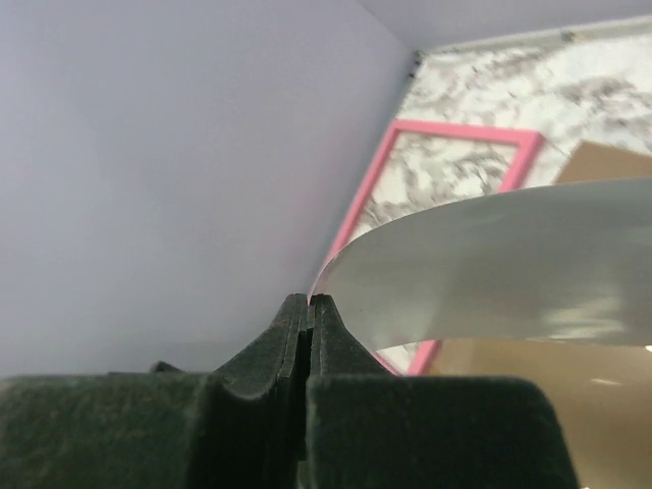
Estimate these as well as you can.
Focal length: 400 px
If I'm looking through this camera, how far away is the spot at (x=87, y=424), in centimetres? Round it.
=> About 3 cm.
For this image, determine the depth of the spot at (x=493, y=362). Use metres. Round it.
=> The spot at (x=493, y=362) sits about 0.54 m away.
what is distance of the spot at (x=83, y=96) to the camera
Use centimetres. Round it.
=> Estimated at 64 cm.
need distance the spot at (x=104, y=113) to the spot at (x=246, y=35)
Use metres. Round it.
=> Around 0.28 m.
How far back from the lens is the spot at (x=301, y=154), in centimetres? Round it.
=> Maybe 85 cm.
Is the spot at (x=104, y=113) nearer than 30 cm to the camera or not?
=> no
